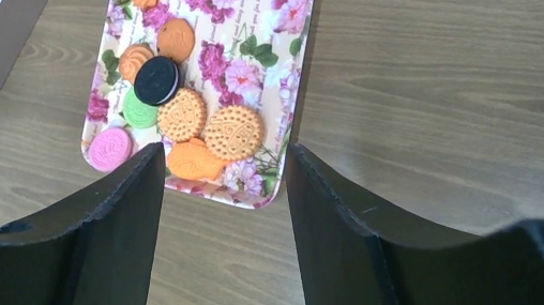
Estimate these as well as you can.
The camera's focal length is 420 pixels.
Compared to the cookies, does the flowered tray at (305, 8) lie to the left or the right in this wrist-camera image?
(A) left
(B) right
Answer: (B) right
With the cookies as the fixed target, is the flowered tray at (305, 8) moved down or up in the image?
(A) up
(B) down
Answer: (B) down
